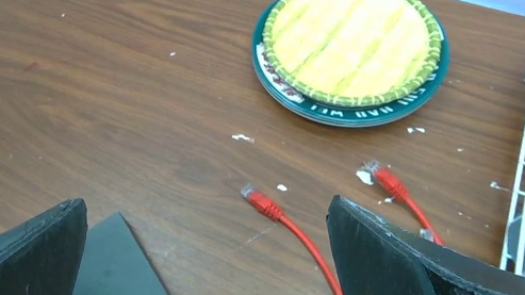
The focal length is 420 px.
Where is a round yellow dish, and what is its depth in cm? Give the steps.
Location: (353, 41)
Edge pixels: (263, 34), (440, 48)
Span in the image = sqrt((440 - 263)^2 + (48 - 34)^2) = 178 px
Physical span ≈ 17.9 cm
Distance from the camera = focal length * physical span / span in the image = 420 * 17.9 / 178 = 42.2 cm
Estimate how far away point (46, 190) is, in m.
0.434
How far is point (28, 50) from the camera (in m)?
0.533
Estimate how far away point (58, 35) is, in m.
0.539
